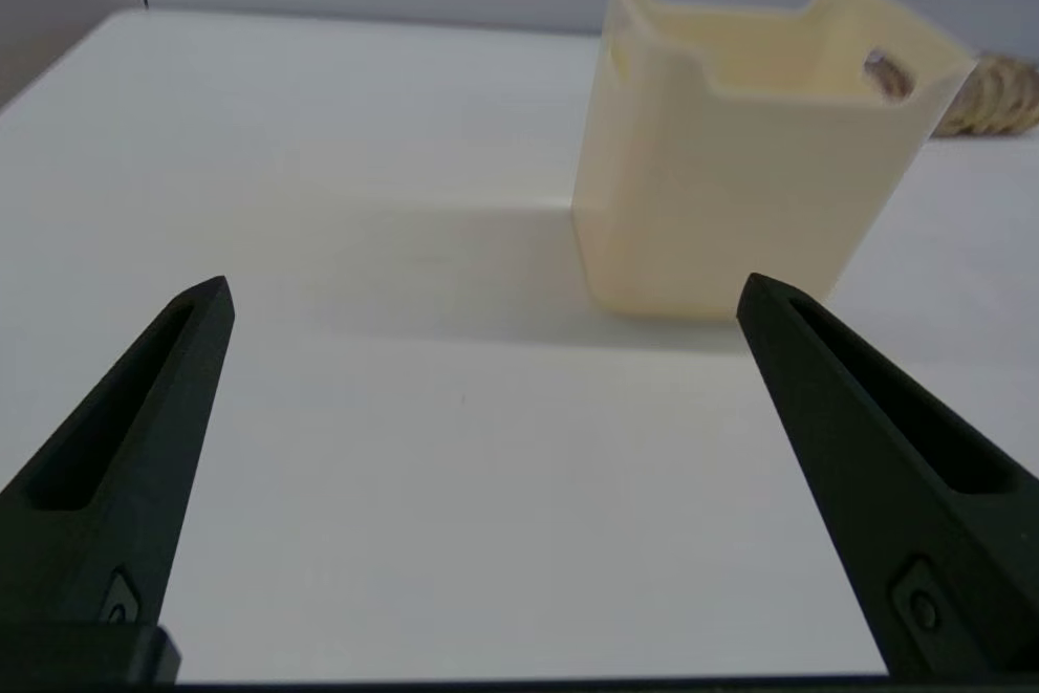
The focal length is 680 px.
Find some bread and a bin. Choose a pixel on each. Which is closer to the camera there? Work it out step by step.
Bread: pixel (1001, 95), depth ≈ 45.6 cm
Bin: pixel (750, 157), depth ≈ 25.5 cm
Depths: 25.5 < 45.6
Closer: bin
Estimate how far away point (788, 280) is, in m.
0.297
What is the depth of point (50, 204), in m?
0.355
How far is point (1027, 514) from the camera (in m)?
0.070
